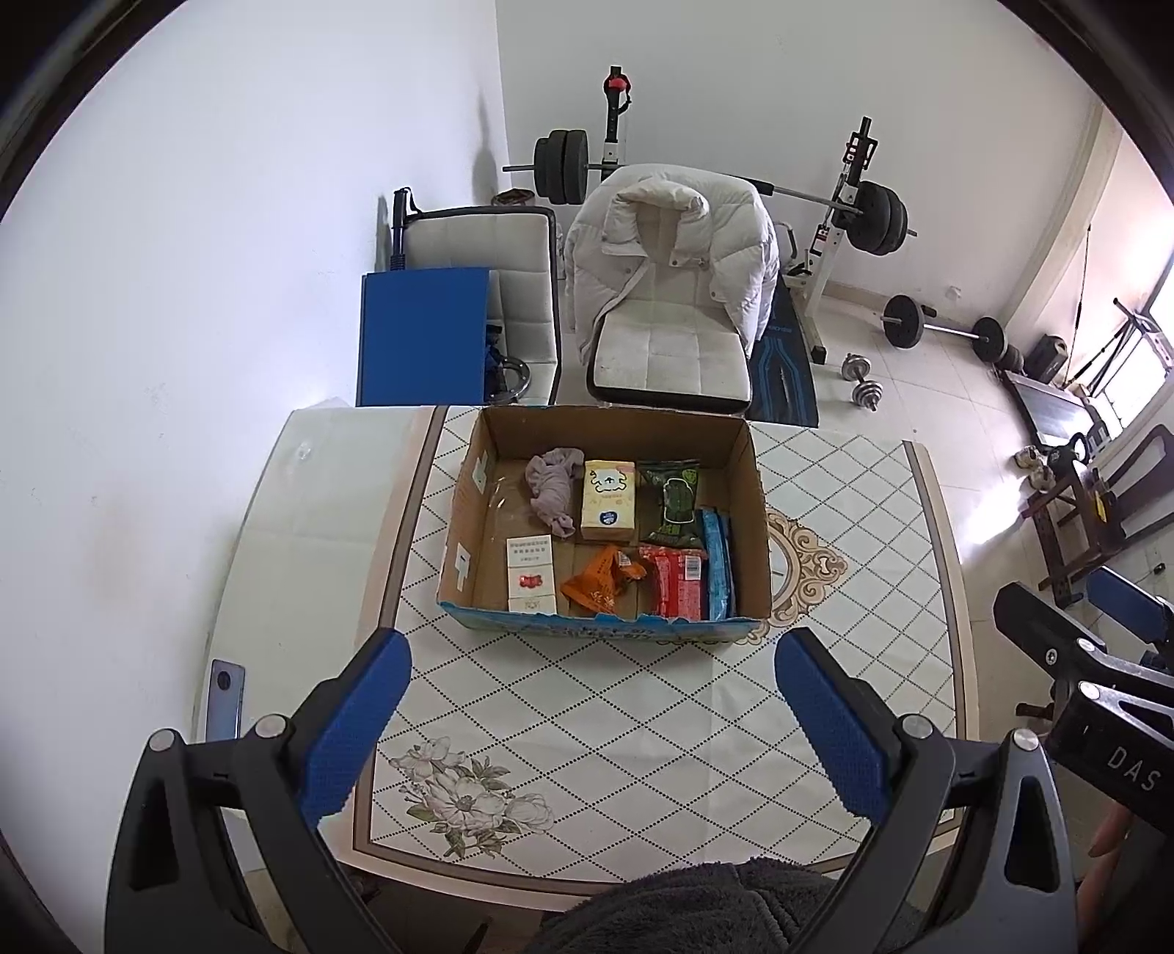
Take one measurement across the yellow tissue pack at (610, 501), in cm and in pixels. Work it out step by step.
True size ~ 6.4 cm
Opposite edges: (582, 499), (634, 503)
Size in the image = sqrt((634 - 582)**2 + (503 - 499)**2) = 52 px
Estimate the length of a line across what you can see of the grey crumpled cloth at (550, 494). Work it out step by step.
True size ~ 9.9 cm
Opposite edges: (546, 526), (556, 448)
Size in the image = sqrt((556 - 546)**2 + (526 - 448)**2) = 79 px
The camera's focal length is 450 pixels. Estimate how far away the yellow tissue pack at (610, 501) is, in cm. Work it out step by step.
Depth = focal length * true size / size in the image = 450 * 6.4 / 52 = 55.4 cm
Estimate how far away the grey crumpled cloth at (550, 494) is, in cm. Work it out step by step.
Depth = focal length * true size / size in the image = 450 * 9.9 / 79 = 56.4 cm
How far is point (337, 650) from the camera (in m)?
0.493
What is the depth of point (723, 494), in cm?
59.4
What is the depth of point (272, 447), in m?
0.656
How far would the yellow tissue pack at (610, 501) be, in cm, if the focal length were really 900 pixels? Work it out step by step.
Depth = focal length * true size / size in the image = 900 * 6.4 / 52 = 110.8 cm
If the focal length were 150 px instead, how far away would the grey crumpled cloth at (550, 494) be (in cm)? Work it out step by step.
Depth = focal length * true size / size in the image = 150 * 9.9 / 79 = 18.8 cm
